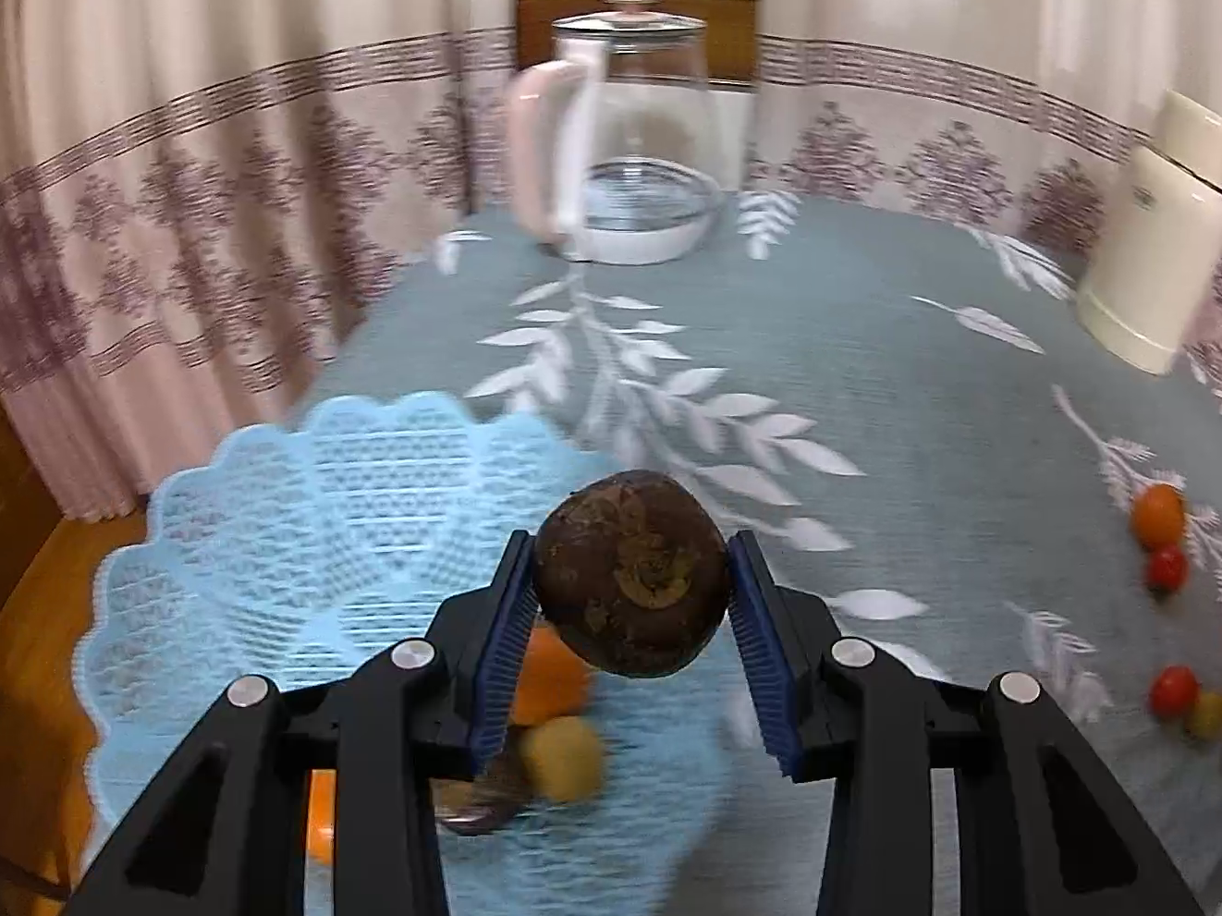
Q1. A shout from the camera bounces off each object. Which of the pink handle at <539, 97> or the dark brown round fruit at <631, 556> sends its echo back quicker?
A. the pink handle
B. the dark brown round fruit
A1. B

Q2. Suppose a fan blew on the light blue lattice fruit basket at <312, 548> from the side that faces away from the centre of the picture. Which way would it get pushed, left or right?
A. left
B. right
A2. B

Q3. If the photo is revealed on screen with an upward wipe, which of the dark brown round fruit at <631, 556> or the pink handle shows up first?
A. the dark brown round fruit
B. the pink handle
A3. A

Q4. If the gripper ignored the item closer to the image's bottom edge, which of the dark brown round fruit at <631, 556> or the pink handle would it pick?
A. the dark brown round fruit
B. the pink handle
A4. B

